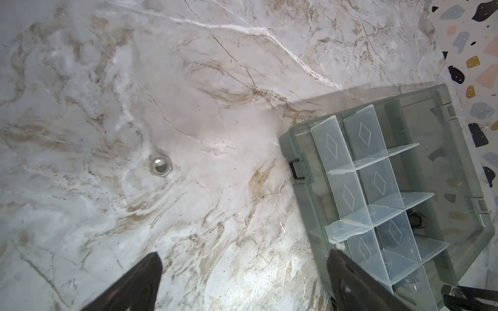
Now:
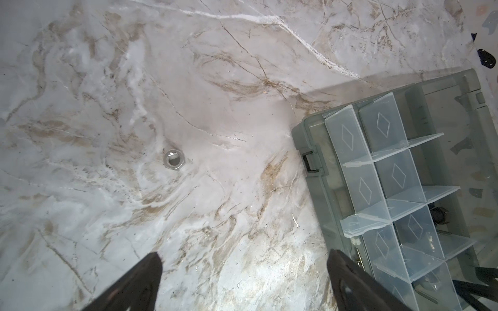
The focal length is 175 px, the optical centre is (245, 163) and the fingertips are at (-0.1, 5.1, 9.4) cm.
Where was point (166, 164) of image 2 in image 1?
[153, 171]
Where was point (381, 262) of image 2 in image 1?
[364, 267]
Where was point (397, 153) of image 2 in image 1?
[377, 161]
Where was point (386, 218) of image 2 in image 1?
[368, 224]
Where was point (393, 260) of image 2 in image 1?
[375, 264]
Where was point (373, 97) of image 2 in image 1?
[356, 108]
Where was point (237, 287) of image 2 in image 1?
[224, 295]
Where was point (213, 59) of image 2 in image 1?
[203, 67]
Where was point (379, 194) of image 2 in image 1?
[361, 201]
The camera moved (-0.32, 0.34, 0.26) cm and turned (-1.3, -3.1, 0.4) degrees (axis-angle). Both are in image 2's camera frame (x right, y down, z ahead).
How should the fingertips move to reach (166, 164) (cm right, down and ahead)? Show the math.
Same point in image 1: (153, 171)
Lens distortion: small
Without the rotation = (153, 171) rotated by (1.3, 3.1, -0.4) degrees = (165, 167)
Disparity in y = 167 - 164 = 3 px, too small to triangulate
Depth ≈ 22.4 cm
Right of the camera = (x - centre x) · depth / focal length = (166 - 245) · 22.4 / 175 = -10.1 cm
Down from the camera = (y - centre y) · depth / focal length = (164 - 163) · 22.4 / 175 = 0.1 cm
From the fingertips = (right, down, depth) - fingertips = (-10.1, 0.1, 22.4) - (-0.1, 5.1, 9.4) = (-10.0, -5.0, 13.0) cm
Would closing now pinch that exact spot? no
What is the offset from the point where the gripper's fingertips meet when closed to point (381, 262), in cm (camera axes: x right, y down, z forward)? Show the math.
Same point in image 1: (364, 267)
Lens distortion: small
Without the rotation = (364, 267) rotated by (1.3, 3.1, -0.4) degrees = (377, 265)
Disparity in x = 377 - 381 = -4 px, too small to triangulate
Depth ≈ 24.6 cm
Right of the camera ≈ 19.2 cm
Down from the camera ≈ 13.0 cm
From the fingertips = (right, down, depth) - fingertips = (19.2, 13.0, 24.6) - (-0.1, 5.1, 9.4) = (19.3, 7.9, 15.2) cm
Would closing now pinch that exact spot? no
